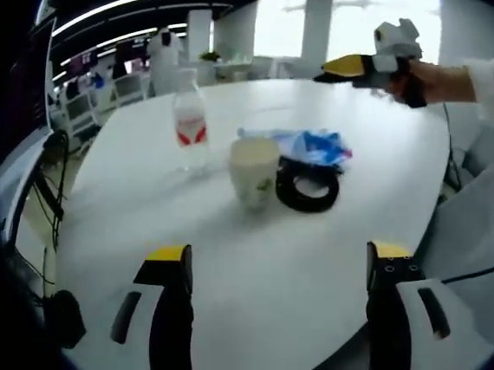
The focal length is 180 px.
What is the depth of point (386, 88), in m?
0.237
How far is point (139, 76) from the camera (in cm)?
173.1
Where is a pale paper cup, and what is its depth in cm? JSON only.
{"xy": [254, 169], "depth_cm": 20.2}
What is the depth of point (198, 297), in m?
0.141
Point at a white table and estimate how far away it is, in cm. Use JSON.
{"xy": [264, 318], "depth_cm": 13.2}
